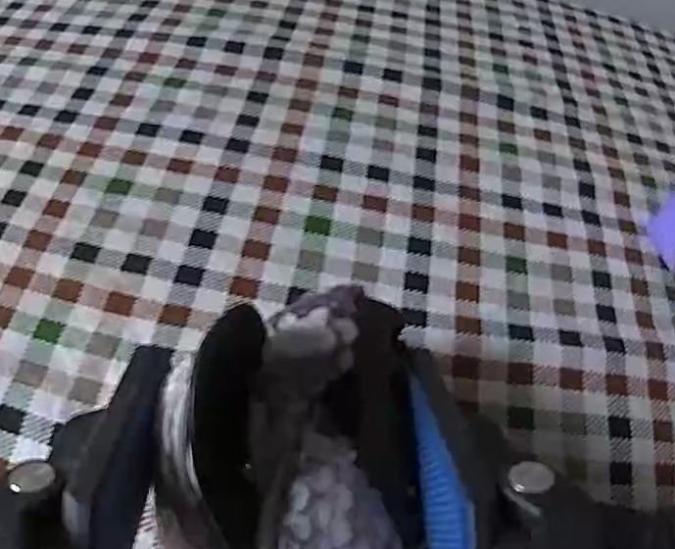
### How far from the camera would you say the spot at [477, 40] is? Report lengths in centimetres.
Around 22.8 cm

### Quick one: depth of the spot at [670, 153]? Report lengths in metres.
Around 0.207 m

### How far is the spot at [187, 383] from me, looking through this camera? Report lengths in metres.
Around 0.093 m

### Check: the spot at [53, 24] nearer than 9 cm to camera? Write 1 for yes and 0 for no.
0

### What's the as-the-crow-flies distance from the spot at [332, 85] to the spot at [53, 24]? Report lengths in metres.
Around 0.112 m

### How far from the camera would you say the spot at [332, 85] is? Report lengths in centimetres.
Around 19.5 cm

